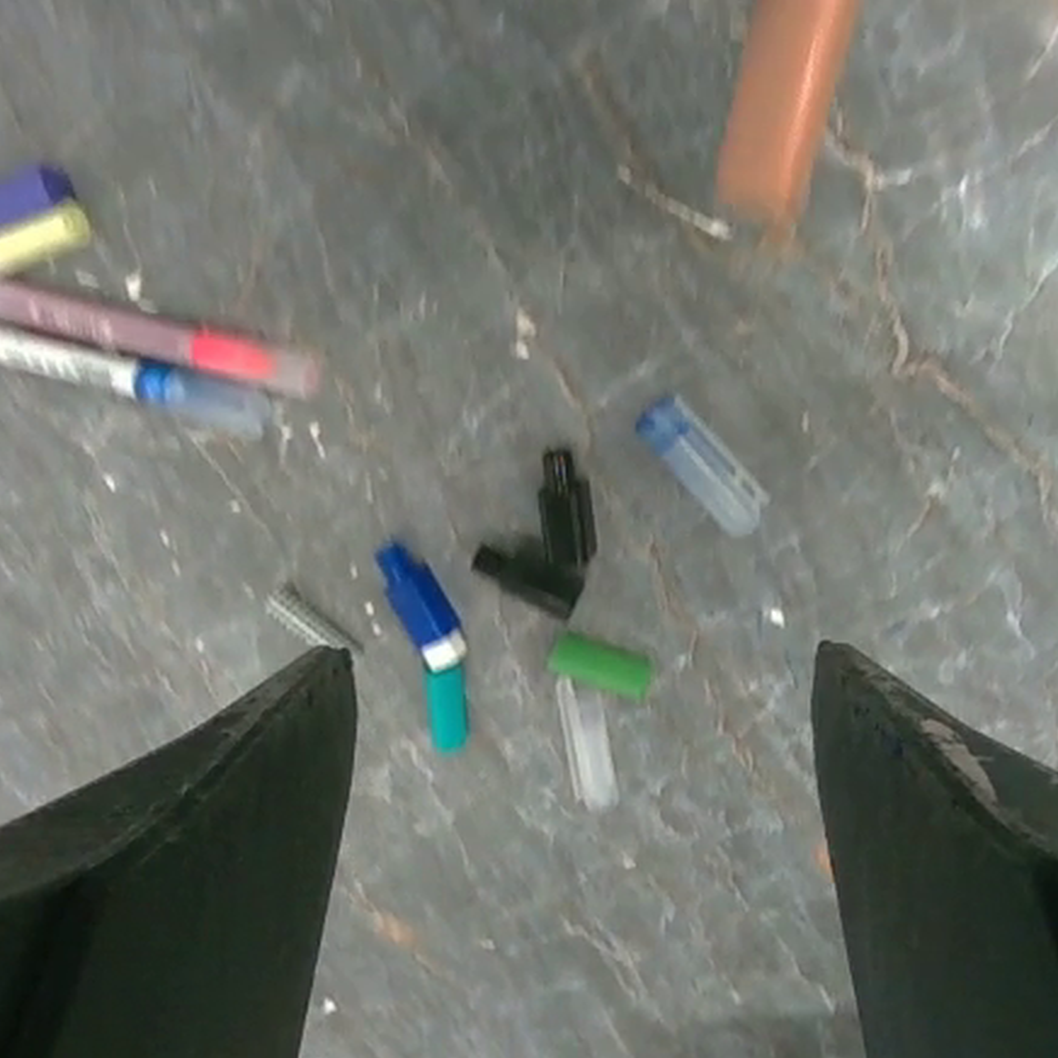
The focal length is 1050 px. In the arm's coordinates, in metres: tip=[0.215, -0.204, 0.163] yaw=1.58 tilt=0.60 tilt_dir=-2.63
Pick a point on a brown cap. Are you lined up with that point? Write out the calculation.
Brown cap: at (780, 90)
Where the gripper would land if it went straight down: (760, 410)
Error right in the picture ~ 0.023 m
Error up in the picture ~ 0.076 m
Picture right, in the arm's axes = (cos(yaw), sin(yaw)) = (cos(1.58), sin(1.58)) = (-0.009, 1.000)
Picture up, in the arm's axes = (-sin(yaw), cos(yaw)) = (-1.000, -0.009)
Move = error right * picture right + error up * picture up = 0.023 * (-0.009, 1.000) + 0.076 * (-1.000, -0.009) = (-0.076, 0.022) m
Target = tip + move = (0.215, -0.204) + (-0.076, 0.022) = (0.139, -0.182) m
Length of the move = sqrt((-0.076)**2 + 0.022**2) = 0.079 m
Lined up (within 0.02 m)? 0.079 >= 0.02, so no
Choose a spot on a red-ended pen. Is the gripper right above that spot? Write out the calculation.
Red-ended pen: at (88, 321)
Where the gripper would land if it went straight down: (760, 410)
Error right in the picture ~ -0.207 m
Error up in the picture ~ 0.018 m
Picture right, in the arm's axes = (cos(yaw), sin(yaw)) = (cos(1.58), sin(1.58)) = (-0.009, 1.000)
Picture up, in the arm's axes = (-sin(yaw), cos(yaw)) = (-1.000, -0.009)
Move = error right * picture right + error up * picture up = -0.207 * (-0.009, 1.000) + 0.018 * (-1.000, -0.009) = (-0.016, -0.207) m
Target = tip + move = (0.215, -0.204) + (-0.016, -0.207) = (0.199, -0.411) m
Length of the move = sqrt((-0.016)**2 + (-0.207)**2) = 0.208 m
Lined up (within 0.02 m)? 0.208 >= 0.02, so no
